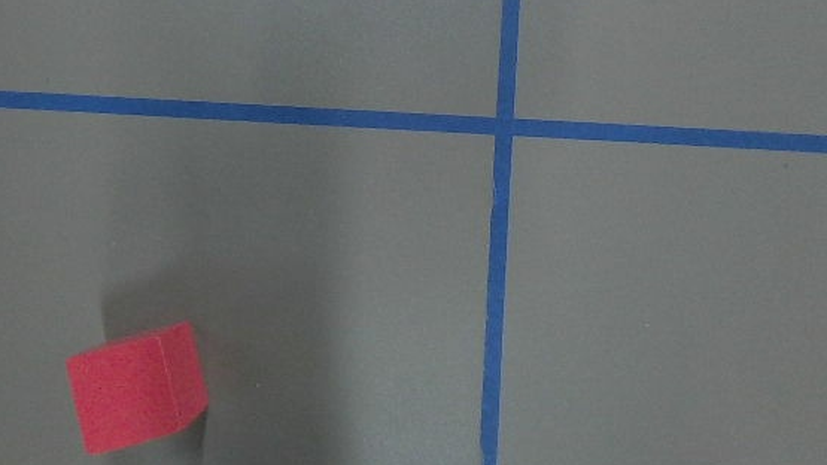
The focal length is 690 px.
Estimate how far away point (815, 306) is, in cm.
39.3
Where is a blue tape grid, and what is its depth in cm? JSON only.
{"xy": [505, 127], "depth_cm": 39.9}
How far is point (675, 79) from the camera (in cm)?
39.8
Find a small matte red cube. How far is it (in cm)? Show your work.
Position in the image: (139, 388)
Opposite edges: (77, 405), (202, 372)
Span in the image = √((202 − 77)² + (405 − 372)²) = 129 px
Physical span ≈ 6.8 cm
Depth = focal length × physical span / span in the image = 690 × 6.8 / 129 = 36.4 cm
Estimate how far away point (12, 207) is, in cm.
40.3
